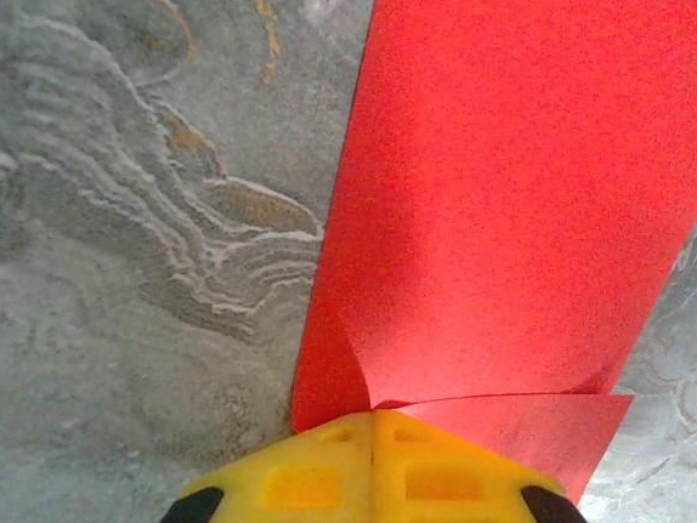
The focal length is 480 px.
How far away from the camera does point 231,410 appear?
75 mm

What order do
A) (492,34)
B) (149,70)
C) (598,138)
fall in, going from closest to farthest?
(149,70), (492,34), (598,138)

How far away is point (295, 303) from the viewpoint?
0.239 ft

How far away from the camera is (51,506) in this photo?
66mm

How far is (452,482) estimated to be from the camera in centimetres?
7.1

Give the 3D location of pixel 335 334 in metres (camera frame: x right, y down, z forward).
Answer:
(-0.002, 0.012, 0.080)

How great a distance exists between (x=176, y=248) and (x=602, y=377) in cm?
13.1

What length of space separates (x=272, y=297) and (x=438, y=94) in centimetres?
4.0

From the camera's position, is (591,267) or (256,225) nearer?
(256,225)

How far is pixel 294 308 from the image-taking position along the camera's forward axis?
0.073 metres

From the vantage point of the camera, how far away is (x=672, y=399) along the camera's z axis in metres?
0.176

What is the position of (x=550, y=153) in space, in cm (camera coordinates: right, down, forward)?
(4.0, -2.1, 9.3)

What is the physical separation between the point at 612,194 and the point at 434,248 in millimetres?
53

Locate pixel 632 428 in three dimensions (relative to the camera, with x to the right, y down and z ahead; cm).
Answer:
(10.2, 6.0, 16.7)

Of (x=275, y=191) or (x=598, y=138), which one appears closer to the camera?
(x=275, y=191)

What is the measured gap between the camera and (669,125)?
0.109 m

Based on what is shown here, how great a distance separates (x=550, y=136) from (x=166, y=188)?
0.071 metres

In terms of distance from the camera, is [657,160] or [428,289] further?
[657,160]

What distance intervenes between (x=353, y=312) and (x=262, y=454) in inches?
1.03

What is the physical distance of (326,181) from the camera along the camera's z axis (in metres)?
0.067

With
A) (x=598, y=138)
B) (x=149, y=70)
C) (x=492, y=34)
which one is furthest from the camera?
(x=598, y=138)

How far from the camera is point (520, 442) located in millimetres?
129
